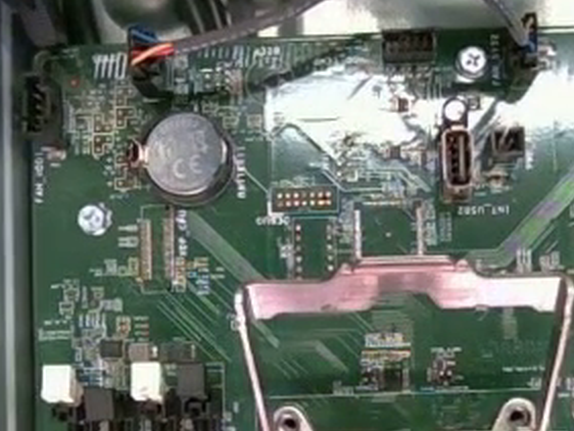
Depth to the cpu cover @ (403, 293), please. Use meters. About 0.193 m.
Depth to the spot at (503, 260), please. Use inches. About 7.6 in.
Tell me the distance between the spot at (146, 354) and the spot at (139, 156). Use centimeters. About 4.8 cm.
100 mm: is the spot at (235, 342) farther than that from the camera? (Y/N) Y.
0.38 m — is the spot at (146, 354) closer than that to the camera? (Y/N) Y.
